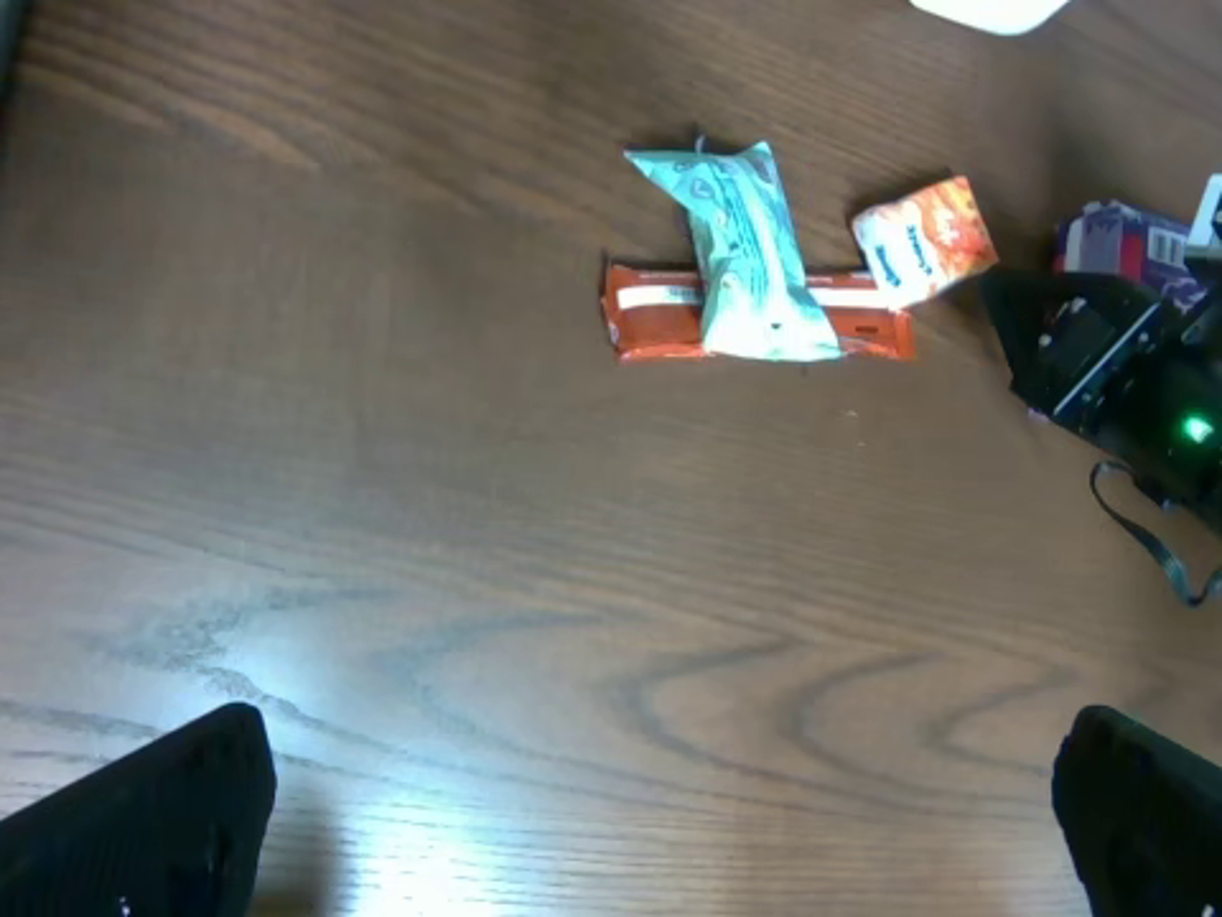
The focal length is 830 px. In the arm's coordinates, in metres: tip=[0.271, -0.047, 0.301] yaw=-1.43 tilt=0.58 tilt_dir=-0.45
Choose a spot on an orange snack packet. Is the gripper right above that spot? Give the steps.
Orange snack packet: pixel (647, 296)
Where the gripper would land: (428, 540)
Offset right in the picture ≈ 0.100 m
Offset up in the picture ≈ 0.118 m
Picture right, in the arm's axes = (cos(yaw), sin(yaw)) = (cos(-1.43), sin(-1.43)) = (0.140, -0.990)
Picture up, in the arm's axes = (-sin(yaw), cos(yaw)) = (0.990, 0.140)
Move = offset right * picture right + offset up * picture up = 0.100 * (0.140, -0.990) + 0.118 * (0.990, 0.140) = (0.131, -0.082) m
Goal = tip + move = (0.271, -0.047) + (0.131, -0.082) = (0.402, -0.129) m
Distance to move = sqrt(0.131^2 + (-0.082)^2) = 0.155 m
Lined up (within 0.02 m)? 0.155 >= 0.02, so no
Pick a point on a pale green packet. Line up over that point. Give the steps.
Pale green packet: pixel (767, 322)
Where the gripper would land: (428, 540)
Offset right in the picture ≈ 0.143 m
Offset up in the picture ≈ 0.102 m
Picture right, in the arm's axes = (cos(yaw), sin(yaw)) = (cos(-1.43), sin(-1.43)) = (0.140, -0.990)
Picture up, in the arm's axes = (-sin(yaw), cos(yaw)) = (0.990, 0.140)
Move = offset right * picture right + offset up * picture up = 0.143 * (0.140, -0.990) + 0.102 * (0.990, 0.140) = (0.121, -0.127) m
Goal = tip + move = (0.271, -0.047) + (0.121, -0.127) = (0.392, -0.174) m
Distance to move = sqrt(0.121^2 + (-0.127)^2) = 0.175 m
Lined up before the move (within 0.02 m)? 0.175 >= 0.02, so no
